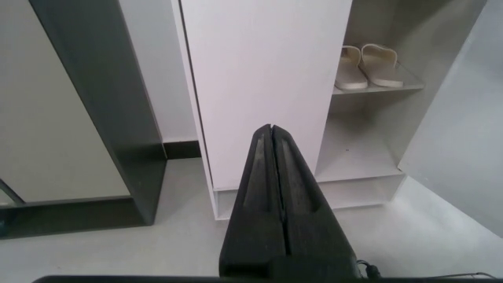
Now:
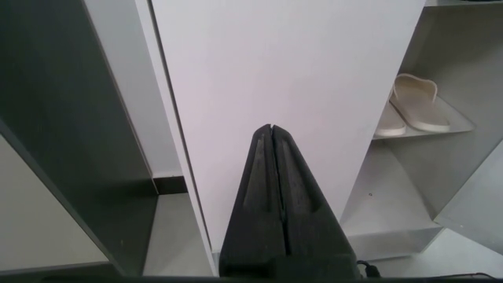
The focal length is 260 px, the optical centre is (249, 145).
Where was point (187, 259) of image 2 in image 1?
[192, 208]
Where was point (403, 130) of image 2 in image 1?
[364, 84]
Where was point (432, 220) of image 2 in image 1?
[396, 167]
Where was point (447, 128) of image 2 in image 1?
[401, 83]
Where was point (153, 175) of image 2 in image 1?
[163, 140]
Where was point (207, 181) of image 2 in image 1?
[210, 117]
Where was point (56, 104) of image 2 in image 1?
[96, 59]
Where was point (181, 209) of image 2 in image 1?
[186, 170]
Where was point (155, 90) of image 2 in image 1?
[166, 61]
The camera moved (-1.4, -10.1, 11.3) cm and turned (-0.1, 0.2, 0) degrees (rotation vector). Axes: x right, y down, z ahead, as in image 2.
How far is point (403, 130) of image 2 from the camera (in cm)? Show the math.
Same point in image 1: (364, 84)
Lens distortion: small
Without the rotation = (364, 84) rotated by (0.1, -0.2, 0) degrees = (363, 84)
Shift in y = 84 - 130 = -46 px
Pixels from centre = 84 - 145 = -61 px
Depth = (focal length × move down - pixels from centre × move ahead) / shift = (260 × (-10.1) - (-61) × 11.3) / (-46) = (-2626 - (-689.3)) / (-46) = -1936.7 / (-46) = 42.1 cm
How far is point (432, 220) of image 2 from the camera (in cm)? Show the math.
Same point in image 1: (396, 167)
Lens distortion: small
Without the rotation = (396, 167) rotated by (0.1, -0.2, 0) degrees = (395, 167)
Shift in y = 167 - 220 = -53 px
Pixels from centre = 167 - 145 = 22 px
Depth = (focal length × move down - pixels from centre × move ahead) / shift = (260 × (-10.1) - 22 × 11.3) / (-53) = (-2626 - 248.6) / (-53) = -2874.6 / (-53) = 54.2 cm
